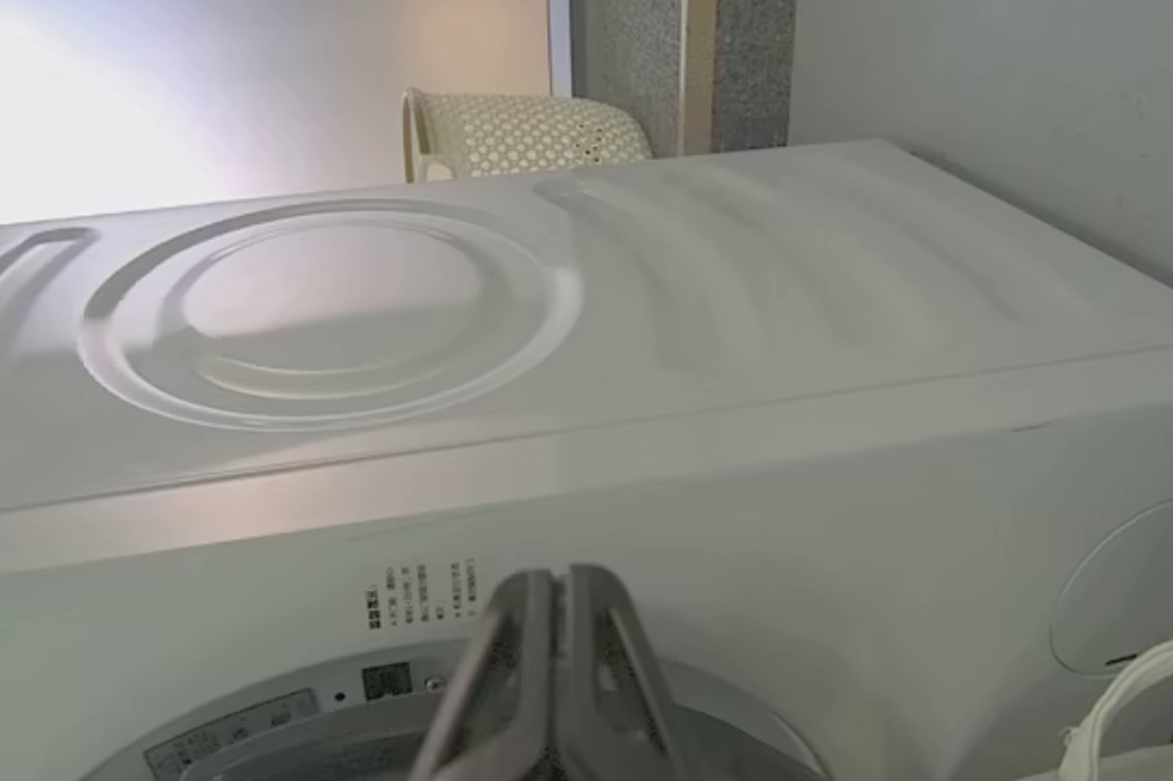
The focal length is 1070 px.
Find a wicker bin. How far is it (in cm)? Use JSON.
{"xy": [512, 136], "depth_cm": 98.7}
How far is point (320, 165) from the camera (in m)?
1.28
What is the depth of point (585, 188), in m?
0.76
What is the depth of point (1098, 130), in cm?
68.8
